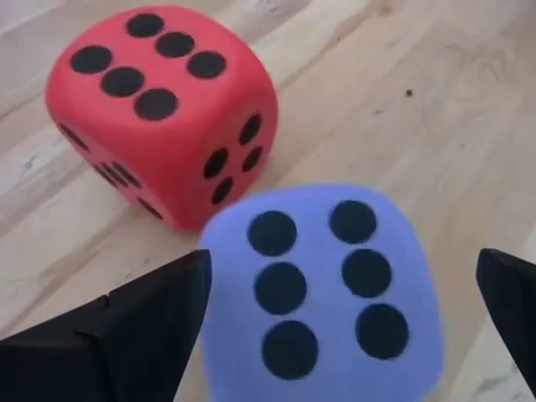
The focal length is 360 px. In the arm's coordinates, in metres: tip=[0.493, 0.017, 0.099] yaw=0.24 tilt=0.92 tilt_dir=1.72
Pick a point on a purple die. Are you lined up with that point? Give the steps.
Purple die: pixel (323, 324)
Where the gripper would land if lowered vertically: (338, 277)
Error right in the picture: about -0.005 m
Error up in the picture: about -0.015 m
Picture right, in the arm's axes = (cos(yaw), sin(yaw)) = (cos(0.24), sin(0.24)) = (0.971, 0.238)
Picture up, in the arm's axes = (-sin(yaw), cos(yaw)) = (-0.238, 0.971)
Move = error right * picture right + error up * picture up = -0.005 * (0.971, 0.238) + (-0.015) * (-0.238, 0.971) = (-0.001, -0.016) m
Target = tip + move = (0.493, 0.017) + (-0.001, -0.016) = (0.492, 0.001) m
Distance to move = sqrt((-0.001)^2 + (-0.016)^2) = 0.016 m
Lined up (within 0.02 m)? 0.016 < 0.02, so yes
